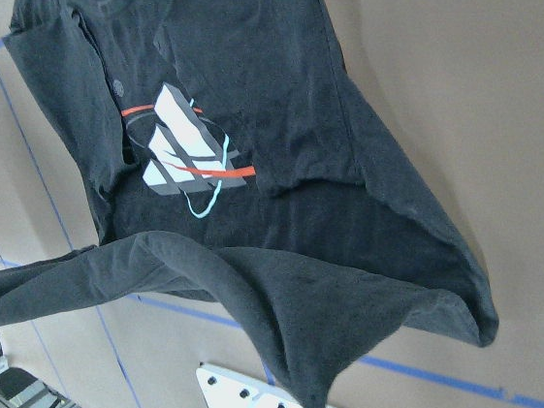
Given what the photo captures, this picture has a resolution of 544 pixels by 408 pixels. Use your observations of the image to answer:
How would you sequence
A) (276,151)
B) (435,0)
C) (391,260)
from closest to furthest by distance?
(435,0) → (391,260) → (276,151)

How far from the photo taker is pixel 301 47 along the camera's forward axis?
0.331 metres

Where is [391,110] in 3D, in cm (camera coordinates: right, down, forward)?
(8.3, -6.5, 31.0)

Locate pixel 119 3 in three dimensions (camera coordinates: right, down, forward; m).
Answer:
(-0.147, -0.194, 0.430)

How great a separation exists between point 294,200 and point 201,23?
170 mm

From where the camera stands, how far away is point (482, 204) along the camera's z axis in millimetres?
298

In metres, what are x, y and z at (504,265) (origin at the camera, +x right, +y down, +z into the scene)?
(0.159, 0.042, 0.305)

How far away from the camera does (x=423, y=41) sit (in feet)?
0.913

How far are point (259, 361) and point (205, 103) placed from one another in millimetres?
314

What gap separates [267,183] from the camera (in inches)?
15.94

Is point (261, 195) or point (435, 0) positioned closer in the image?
point (435, 0)

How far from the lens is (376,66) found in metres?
0.303

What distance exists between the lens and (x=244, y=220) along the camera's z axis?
0.447 m

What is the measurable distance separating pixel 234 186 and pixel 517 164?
0.251 meters

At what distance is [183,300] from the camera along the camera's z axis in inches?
23.43

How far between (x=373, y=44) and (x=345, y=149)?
0.080 meters

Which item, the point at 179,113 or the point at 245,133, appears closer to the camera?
the point at 245,133

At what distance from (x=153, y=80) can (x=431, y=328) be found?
34.2 cm

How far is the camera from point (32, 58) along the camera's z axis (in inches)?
22.18

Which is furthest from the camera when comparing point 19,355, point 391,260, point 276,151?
point 19,355

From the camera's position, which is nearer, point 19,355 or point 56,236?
point 56,236

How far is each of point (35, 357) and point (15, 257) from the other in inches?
14.75

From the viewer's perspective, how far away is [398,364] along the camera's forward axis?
0.405 m
